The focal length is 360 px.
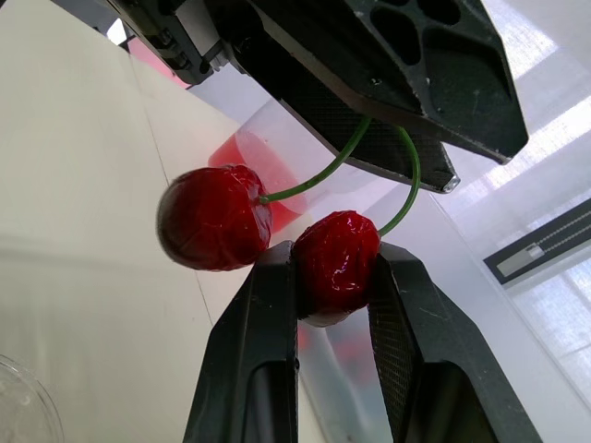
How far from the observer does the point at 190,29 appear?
9.2cm

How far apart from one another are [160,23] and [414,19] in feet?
0.200

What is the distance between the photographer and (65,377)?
20.9 cm

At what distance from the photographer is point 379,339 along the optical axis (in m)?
0.076

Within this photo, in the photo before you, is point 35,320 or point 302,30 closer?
point 302,30

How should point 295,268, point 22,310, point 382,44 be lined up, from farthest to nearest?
point 22,310 > point 295,268 > point 382,44

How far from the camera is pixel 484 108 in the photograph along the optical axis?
0.212 ft

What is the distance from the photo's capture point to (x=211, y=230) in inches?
3.28

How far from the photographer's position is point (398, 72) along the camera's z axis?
62 millimetres

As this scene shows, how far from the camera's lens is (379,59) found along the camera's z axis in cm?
6.3

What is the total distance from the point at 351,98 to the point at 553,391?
1.087 feet

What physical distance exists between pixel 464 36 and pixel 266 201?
0.058 m

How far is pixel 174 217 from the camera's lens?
0.087 m

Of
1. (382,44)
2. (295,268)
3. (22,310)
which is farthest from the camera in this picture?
(22,310)

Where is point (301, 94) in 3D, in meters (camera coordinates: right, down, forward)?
(0.001, -0.036, 0.104)

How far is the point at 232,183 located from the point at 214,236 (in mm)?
13

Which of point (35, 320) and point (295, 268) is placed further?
point (35, 320)

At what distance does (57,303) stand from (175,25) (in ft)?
0.705

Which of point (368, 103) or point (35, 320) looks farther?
point (35, 320)

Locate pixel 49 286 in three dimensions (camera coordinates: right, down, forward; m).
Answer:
(-0.161, 0.043, 0.235)

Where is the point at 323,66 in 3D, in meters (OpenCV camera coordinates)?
(0.005, -0.028, 0.067)

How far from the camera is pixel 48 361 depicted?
0.683ft

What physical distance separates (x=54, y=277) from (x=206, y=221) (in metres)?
0.214
